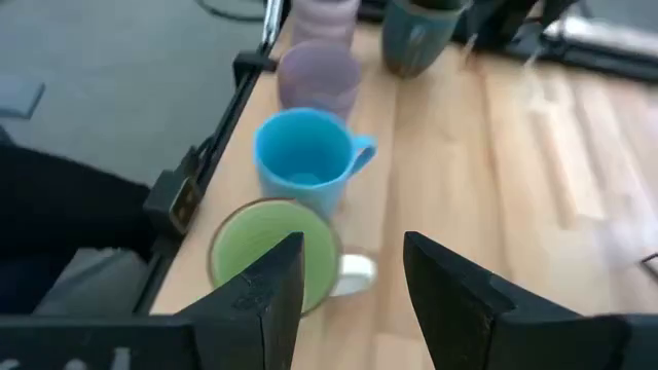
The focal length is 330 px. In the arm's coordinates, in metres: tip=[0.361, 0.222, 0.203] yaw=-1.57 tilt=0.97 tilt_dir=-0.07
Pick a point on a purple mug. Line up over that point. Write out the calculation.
Purple mug: at (319, 72)
Going straight down, the gripper lands at: (313, 350)
Gap right in the picture ≈ -0.006 m
Gap up in the picture ≈ 0.269 m
Picture right, in the arm's axes = (cos(yaw), sin(yaw)) = (cos(-1.57), sin(-1.57)) = (0.001, -1.000)
Picture up, in the arm's axes = (-sin(yaw), cos(yaw)) = (1.000, 0.001)
Move = gap right · picture right + gap up · picture up = -0.006 · (0.001, -1.000) + 0.269 · (1.000, 0.001) = (0.269, 0.006) m
Target = tip + move = (0.361, 0.222) + (0.269, 0.006) = (0.630, 0.228) m
Length of the move = √(0.269² + 0.006²) = 0.269 m
Already lined up (within 0.02 m)? 0.269 ≥ 0.02, so no
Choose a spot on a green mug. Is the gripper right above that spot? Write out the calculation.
Green mug: at (339, 273)
Going straight down, the gripper lands at: (313, 350)
Gap right in the picture ≈ 0.009 m
Gap up in the picture ≈ 0.031 m
Picture right, in the arm's axes = (cos(yaw), sin(yaw)) = (cos(-1.57), sin(-1.57)) = (0.001, -1.000)
Picture up, in the arm's axes = (-sin(yaw), cos(yaw)) = (1.000, 0.001)
Move = gap right · picture right + gap up · picture up = 0.009 · (0.001, -1.000) + 0.031 · (1.000, 0.001) = (0.031, -0.009) m
Target = tip + move = (0.361, 0.222) + (0.031, -0.009) = (0.392, 0.213) m
Length of the move = √(0.031² + (-0.009)²) = 0.032 m
Lined up (within 0.02 m)? 0.032 ≥ 0.02, so no
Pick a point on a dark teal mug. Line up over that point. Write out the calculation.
Dark teal mug: at (422, 20)
Going straight down, the gripper lands at: (313, 350)
Gap right in the picture ≈ 0.115 m
Gap up in the picture ≈ 0.348 m
Picture right, in the arm's axes = (cos(yaw), sin(yaw)) = (cos(-1.57), sin(-1.57)) = (0.001, -1.000)
Picture up, in the arm's axes = (-sin(yaw), cos(yaw)) = (1.000, 0.001)
Move = gap right · picture right + gap up · picture up = 0.115 · (0.001, -1.000) + 0.348 · (1.000, 0.001) = (0.348, -0.115) m
Target = tip + move = (0.361, 0.222) + (0.348, -0.115) = (0.709, 0.107) m
Length of the move = √(0.348² + (-0.115)²) = 0.367 m
Already lined up (within 0.02 m)? 0.367 ≥ 0.02, so no
